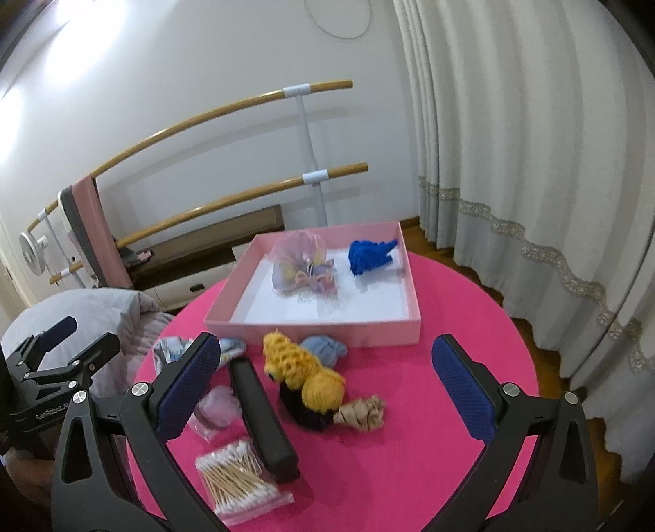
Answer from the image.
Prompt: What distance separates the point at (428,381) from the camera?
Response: 24.9cm

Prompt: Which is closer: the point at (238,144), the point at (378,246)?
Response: the point at (378,246)

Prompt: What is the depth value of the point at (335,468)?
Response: 18.7cm

